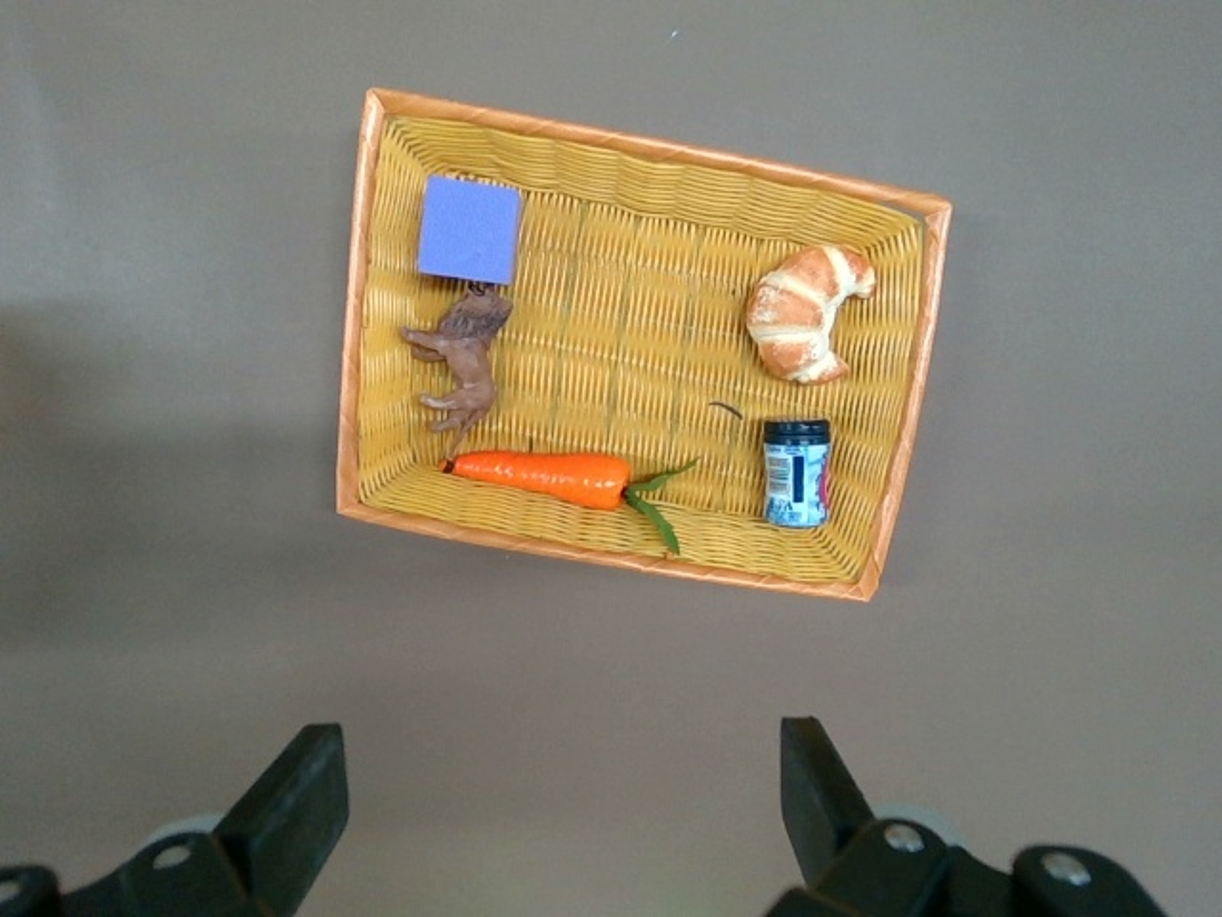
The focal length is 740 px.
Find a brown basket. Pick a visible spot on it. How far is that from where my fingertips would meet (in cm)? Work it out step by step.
Where the fingertips would meet: pixel (567, 730), depth ≈ 16.4 cm
Brown basket: pixel (646, 239), depth ≈ 54.9 cm
Ahead = object depth − fingertip depth = 54.9 − 16.4 = 38.5 cm
Right of the fingertips ≈ 3.4 cm
Down from the fingertips ≈ -22.5 cm
Straight-line distance = √(ahead² + right² + down²) = √(38.5² + 3.4² + (-22.5)²) = 44.7 cm
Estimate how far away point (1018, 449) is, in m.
0.585
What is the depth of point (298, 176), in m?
0.536
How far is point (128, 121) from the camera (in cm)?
52.6
